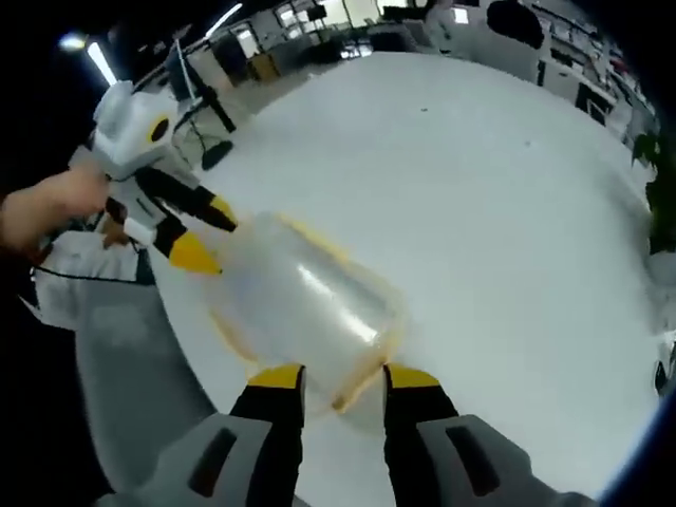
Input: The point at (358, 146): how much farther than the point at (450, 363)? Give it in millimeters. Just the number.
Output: 162
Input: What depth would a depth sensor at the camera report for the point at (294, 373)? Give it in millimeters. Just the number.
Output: 93
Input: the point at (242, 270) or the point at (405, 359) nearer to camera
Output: point at (405, 359)
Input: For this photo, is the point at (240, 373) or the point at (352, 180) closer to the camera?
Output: point at (240, 373)
